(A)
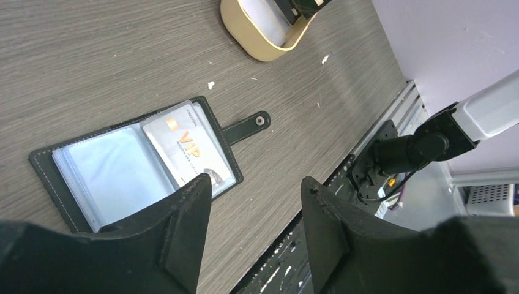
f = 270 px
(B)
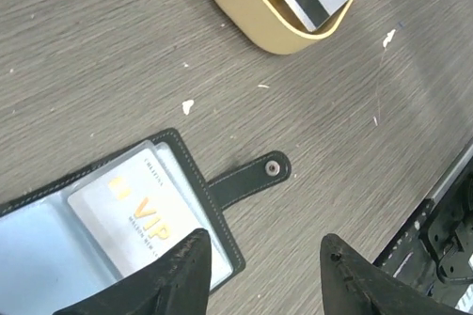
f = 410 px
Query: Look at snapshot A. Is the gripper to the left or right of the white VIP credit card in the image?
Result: right
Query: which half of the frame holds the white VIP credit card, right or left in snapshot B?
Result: left
